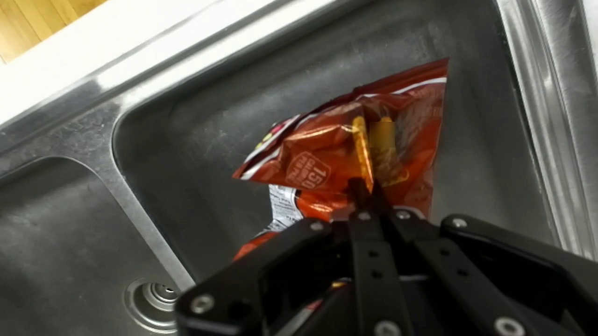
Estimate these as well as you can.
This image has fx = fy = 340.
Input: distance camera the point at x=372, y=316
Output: approx. 7.3 centimeters
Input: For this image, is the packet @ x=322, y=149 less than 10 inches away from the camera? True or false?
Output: true
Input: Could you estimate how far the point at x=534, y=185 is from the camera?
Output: approx. 31.0 centimeters
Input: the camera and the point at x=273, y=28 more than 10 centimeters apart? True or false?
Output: true
